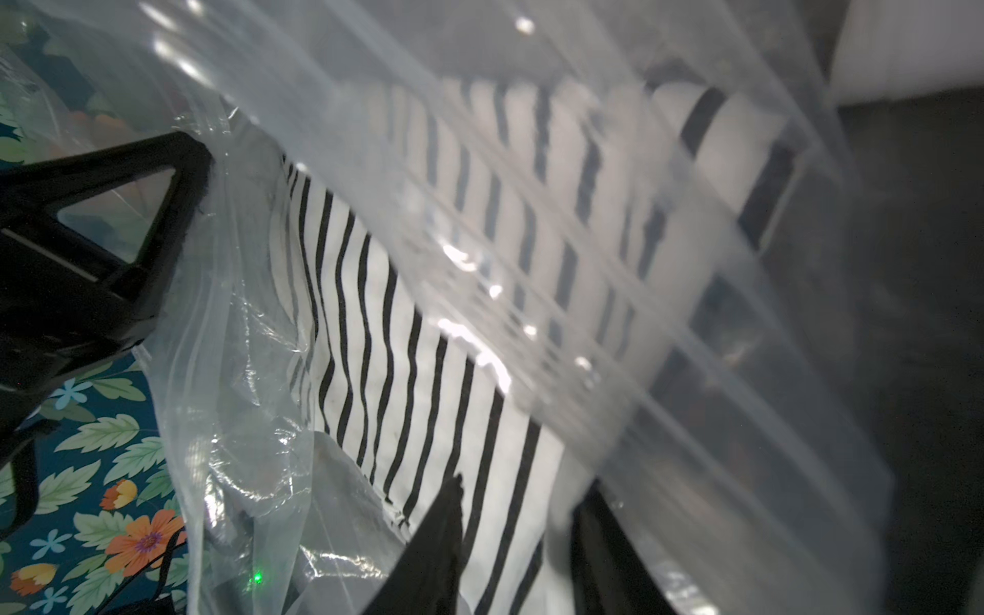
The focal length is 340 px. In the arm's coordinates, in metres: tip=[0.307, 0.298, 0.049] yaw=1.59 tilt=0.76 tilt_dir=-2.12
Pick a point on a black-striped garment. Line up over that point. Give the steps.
Black-striped garment: pixel (394, 389)
Going straight down, the gripper lands at: (547, 464)
Error right in the picture ≈ -0.078 m
Error up in the picture ≈ 0.007 m
Picture right, in the arm's axes = (cos(yaw), sin(yaw)) = (cos(1.59), sin(1.59)) = (-0.019, 1.000)
Picture up, in the arm's axes = (-sin(yaw), cos(yaw)) = (-1.000, -0.019)
Move = error right × picture right + error up × picture up = -0.078 × (-0.019, 1.000) + 0.007 × (-1.000, -0.019) = (-0.006, -0.078) m
New position = tip + move = (0.307, 0.298) + (-0.006, -0.078) = (0.301, 0.220) m
Length of the move = √((-0.006)² + (-0.078)²) = 0.078 m
Lined up already (within 0.02 m)? 0.078 ≥ 0.02, so no
